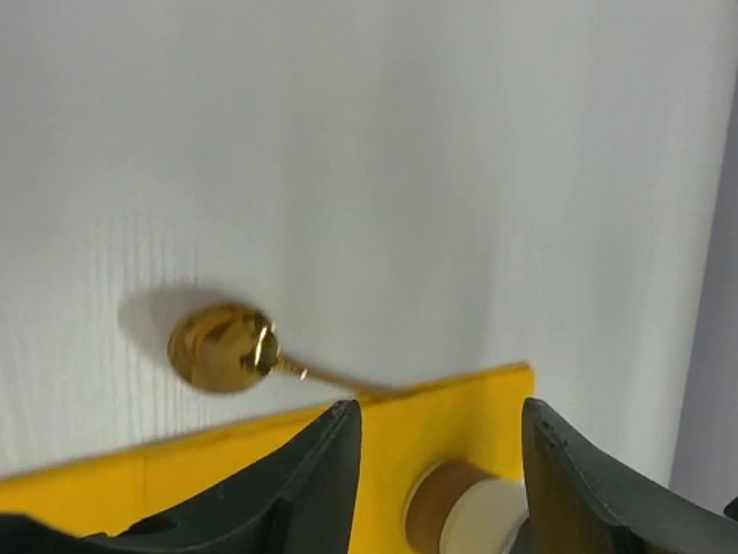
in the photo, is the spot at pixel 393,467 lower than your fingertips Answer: yes
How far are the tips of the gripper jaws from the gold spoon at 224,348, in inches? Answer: roughly 5.2 in
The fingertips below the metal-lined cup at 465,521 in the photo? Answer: no
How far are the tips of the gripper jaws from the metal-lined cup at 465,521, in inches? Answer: roughly 8.4 in
